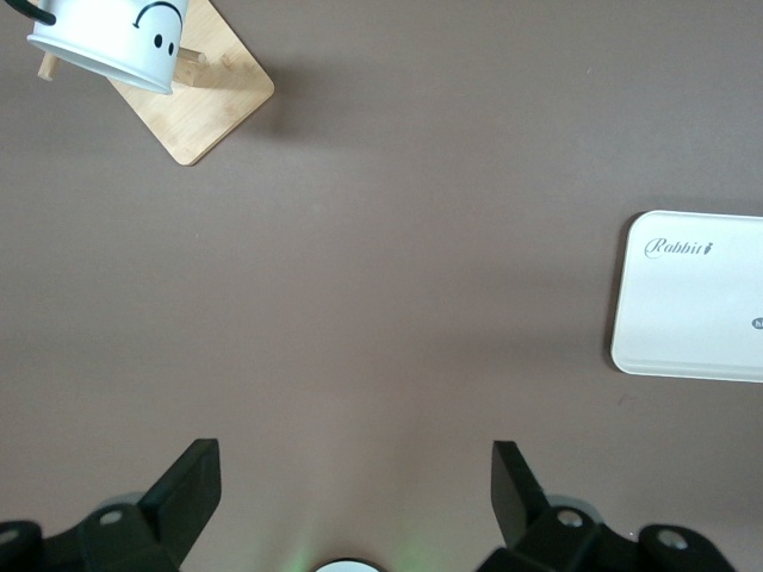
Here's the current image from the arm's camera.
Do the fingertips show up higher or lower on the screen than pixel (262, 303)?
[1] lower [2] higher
1
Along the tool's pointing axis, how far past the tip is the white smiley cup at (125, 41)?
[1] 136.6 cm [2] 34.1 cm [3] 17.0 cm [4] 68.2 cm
3
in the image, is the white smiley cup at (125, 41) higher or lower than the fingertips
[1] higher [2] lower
1
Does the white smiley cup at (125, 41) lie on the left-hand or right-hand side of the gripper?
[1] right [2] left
2
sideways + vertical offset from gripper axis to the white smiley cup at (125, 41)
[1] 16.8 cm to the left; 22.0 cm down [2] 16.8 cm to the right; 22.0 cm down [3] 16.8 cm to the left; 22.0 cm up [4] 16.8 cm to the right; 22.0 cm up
3
